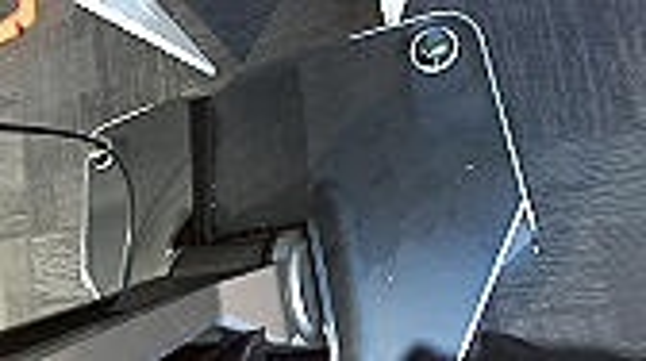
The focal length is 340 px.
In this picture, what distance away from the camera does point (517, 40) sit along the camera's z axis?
2.047 feet

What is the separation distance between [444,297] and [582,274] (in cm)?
38.8

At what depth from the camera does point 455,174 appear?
0.386 metres

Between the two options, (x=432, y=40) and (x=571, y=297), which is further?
(x=571, y=297)

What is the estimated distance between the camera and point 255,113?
541mm

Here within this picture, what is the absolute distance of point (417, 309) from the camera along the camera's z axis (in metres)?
0.380

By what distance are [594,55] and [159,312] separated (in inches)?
29.95

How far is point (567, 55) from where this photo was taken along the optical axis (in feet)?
1.957

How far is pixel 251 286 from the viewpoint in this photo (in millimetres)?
300

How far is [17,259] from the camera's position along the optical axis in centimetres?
105.8

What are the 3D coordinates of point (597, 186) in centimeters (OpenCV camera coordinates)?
(49.3, 0.5, 57.8)

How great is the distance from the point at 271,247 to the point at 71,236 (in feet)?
3.008

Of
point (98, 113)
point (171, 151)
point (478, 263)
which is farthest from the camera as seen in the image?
point (98, 113)

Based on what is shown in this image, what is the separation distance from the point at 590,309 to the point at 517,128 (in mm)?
339

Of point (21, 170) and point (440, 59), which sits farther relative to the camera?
point (21, 170)

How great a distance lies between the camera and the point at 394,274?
0.393 metres

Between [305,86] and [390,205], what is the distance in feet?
0.672

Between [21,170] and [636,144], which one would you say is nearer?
[636,144]

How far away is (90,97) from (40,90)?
206 millimetres

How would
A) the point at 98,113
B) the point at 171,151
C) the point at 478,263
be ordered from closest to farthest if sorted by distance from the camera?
the point at 478,263
the point at 171,151
the point at 98,113

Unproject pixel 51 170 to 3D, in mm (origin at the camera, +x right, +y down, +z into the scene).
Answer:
(-791, -38, 1006)

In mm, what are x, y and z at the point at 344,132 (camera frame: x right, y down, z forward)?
(40, -67, 443)

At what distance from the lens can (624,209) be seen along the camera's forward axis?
1.855 ft
